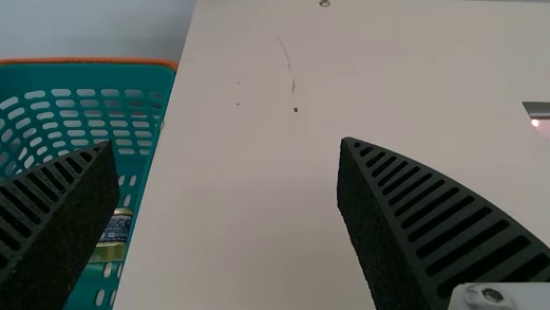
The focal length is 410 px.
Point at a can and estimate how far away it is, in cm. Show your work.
Location: (113, 239)
Edge pixels: (105, 260), (129, 210)
Apparent size = sqrt((129 - 105)**2 + (260 - 210)**2) = 55 px
True size ~ 7.3 cm
Distance from the camera = focal length * true size / apparent size = 410 * 7.3 / 55 = 54.4 cm
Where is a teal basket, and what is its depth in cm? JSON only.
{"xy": [17, 115], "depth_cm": 55.8}
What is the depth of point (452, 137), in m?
0.385
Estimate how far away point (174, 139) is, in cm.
38.4
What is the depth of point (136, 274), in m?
0.297
